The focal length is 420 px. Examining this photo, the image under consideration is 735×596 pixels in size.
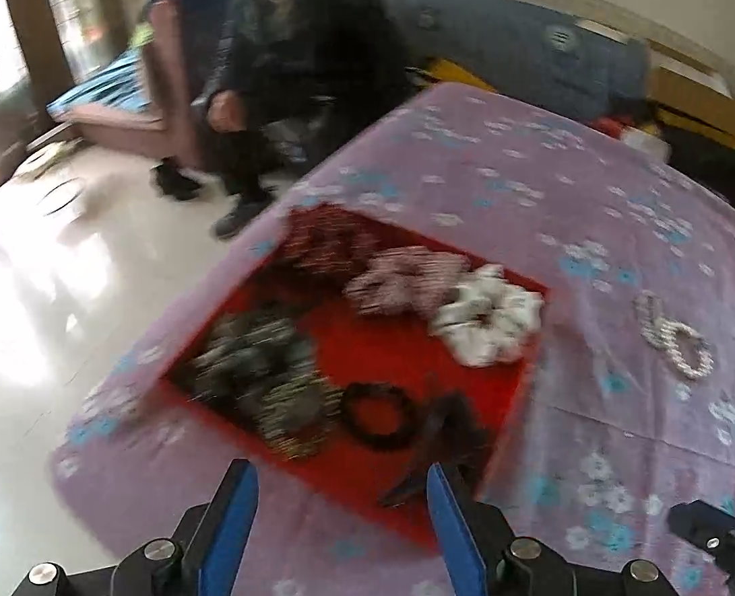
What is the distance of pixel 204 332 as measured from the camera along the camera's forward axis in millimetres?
304

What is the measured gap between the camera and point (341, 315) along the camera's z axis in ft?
1.160

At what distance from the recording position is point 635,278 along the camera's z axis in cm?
41.5

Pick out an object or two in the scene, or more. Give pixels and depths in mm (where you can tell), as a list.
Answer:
- person [294,60]: 1222 mm
- dark hair clip [438,443]: 250 mm
- purple flowered tablecloth [649,196]: 542 mm
- black ring-shaped hair tie [381,414]
- shiny white floor [9,330]: 1311 mm
- white beaded bracelet [673,336]

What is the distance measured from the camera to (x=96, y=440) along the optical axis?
0.264m

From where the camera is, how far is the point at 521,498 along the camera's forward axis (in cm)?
25.7

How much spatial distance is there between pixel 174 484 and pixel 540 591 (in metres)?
0.270

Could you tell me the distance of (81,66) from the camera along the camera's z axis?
7.952 feet

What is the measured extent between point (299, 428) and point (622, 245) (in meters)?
0.441

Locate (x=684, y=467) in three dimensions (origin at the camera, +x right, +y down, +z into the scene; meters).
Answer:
(0.288, 0.135, 0.267)

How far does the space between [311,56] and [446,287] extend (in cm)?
120.0

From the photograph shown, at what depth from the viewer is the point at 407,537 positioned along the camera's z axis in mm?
236

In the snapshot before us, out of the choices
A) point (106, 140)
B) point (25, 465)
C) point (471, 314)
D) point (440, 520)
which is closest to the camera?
point (440, 520)

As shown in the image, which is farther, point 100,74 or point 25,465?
point 100,74

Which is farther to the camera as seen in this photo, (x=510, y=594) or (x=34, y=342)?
(x=34, y=342)

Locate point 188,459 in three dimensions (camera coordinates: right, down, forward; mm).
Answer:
(-130, 114, 264)

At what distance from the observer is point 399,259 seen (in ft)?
1.180

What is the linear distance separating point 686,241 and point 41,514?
1.706 meters
